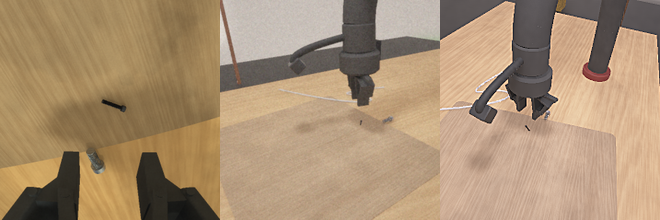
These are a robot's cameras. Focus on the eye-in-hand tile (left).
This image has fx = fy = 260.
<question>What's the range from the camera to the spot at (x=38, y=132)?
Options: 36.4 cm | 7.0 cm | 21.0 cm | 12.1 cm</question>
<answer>21.0 cm</answer>
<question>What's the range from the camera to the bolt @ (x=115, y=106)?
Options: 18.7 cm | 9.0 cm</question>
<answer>18.7 cm</answer>
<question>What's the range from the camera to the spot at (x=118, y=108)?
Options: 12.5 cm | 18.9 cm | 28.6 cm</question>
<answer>18.9 cm</answer>
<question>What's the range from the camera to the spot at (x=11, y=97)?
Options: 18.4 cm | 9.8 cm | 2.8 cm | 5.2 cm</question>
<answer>18.4 cm</answer>
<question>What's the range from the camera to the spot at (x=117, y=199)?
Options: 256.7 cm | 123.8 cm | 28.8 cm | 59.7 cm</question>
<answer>28.8 cm</answer>
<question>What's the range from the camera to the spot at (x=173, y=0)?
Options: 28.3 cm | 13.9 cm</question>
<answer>13.9 cm</answer>
